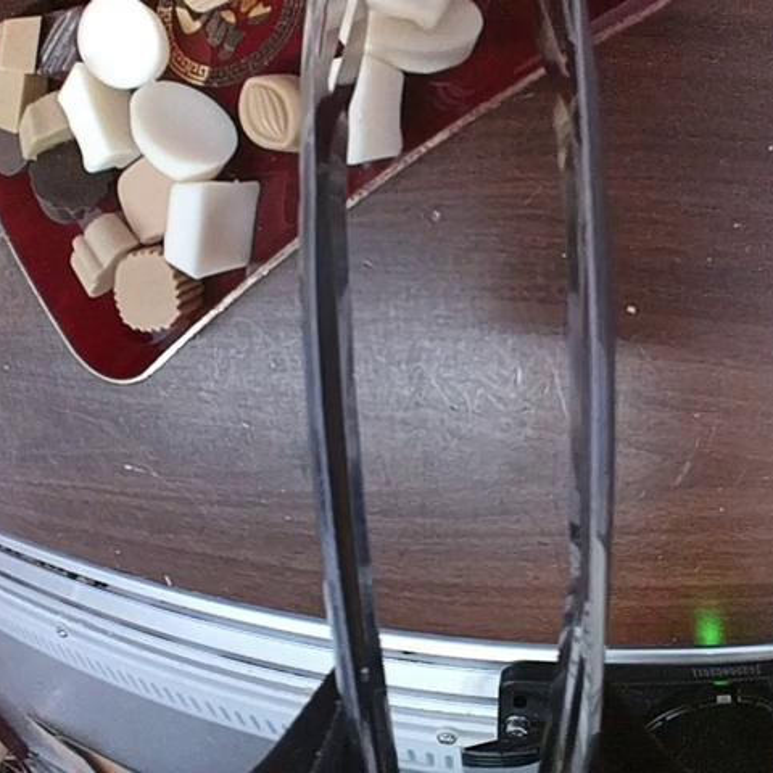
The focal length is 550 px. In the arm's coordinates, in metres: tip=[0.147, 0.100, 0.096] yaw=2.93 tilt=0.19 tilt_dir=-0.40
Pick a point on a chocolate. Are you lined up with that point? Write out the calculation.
Chocolate: pixel (7, 160)
Spot straight below the gripper: (515, 448)
Offset right in the image ≈ -0.187 m
Offset up in the image ≈ 0.112 m
Image right, in the arm's axes = (cos(yaw), sin(yaw)) = (cos(2.93), sin(2.93)) = (-0.978, 0.210)
Image up, in the arm's axes = (-sin(yaw), cos(yaw)) = (-0.210, -0.978)
Move = offset right * image right + offset up * image up = -0.187 * (-0.978, 0.210) + 0.112 * (-0.210, -0.978) = (0.159, -0.149) m
New position = tip + move = (0.147, 0.100) + (0.159, -0.149) = (0.306, -0.049) m
Length of the move = sqrt(0.159^2 + (-0.149)^2) = 0.218 m
Lined up (within 0.02 m)? 0.218 >= 0.02, so no
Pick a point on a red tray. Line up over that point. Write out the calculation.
Red tray: pixel (446, 100)
Spot straight below the gripper: (515, 448)
Offset right in the image ≈ -0.018 m
Offset up in the image ≈ 0.106 m
Image right, in the arm's axes = (cos(yaw), sin(yaw)) = (cos(2.93), sin(2.93)) = (-0.978, 0.210)
Image up, in the arm's axes = (-sin(yaw), cos(yaw)) = (-0.210, -0.978)
Move = offset right * image right + offset up * image up = -0.018 * (-0.978, 0.210) + 0.106 * (-0.210, -0.978) = (-0.005, -0.107) m
New position = tip + move = (0.147, 0.100) + (-0.005, -0.107) = (0.142, -0.007) m
Length of the move = sqrt((-0.005)^2 + (-0.107)^2) = 0.107 m
Lined up before moving (within 0.02 m)? 0.107 >= 0.02, so no
